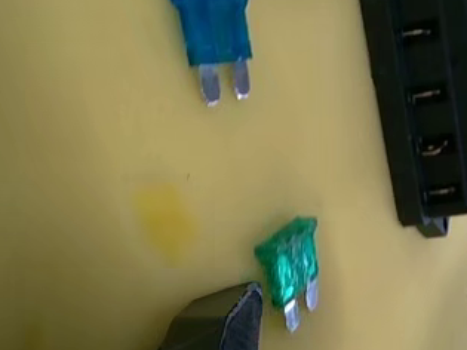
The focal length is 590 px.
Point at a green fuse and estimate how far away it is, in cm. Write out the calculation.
Pixel: (288, 264)
Endpoints: (285, 225), (289, 331)
Apparent size = √((289 - 285)² + (331 - 225)²) = 106 px
Real size ≈ 2.1 cm
Distance = focal length × real size / apparent size = 590 × 2.1 / 106 = 11.7 cm
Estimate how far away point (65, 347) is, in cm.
7.3
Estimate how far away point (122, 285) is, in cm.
8.2
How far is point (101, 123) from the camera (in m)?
0.082
